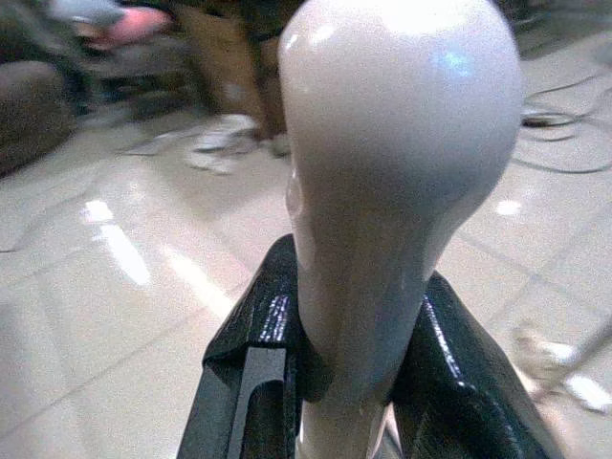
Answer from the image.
How far is point 308,427 from me, looking through this camera? Measure in inches.
=> about 3.3 inches
Would you say point 57,402 sits under 80 inches away from the camera? Write 1 for yes and 0 for no.
=> 1
Please report the distance between the lens and point 571,383. Measure in inches.
=> about 30.4 inches
How far from the camera would you say point 447,328 is? Measure in inches.
=> about 2.4 inches
Distance from camera to point 62,392: does it exceed 10 inches? Write 1 for yes and 0 for no.
=> 1
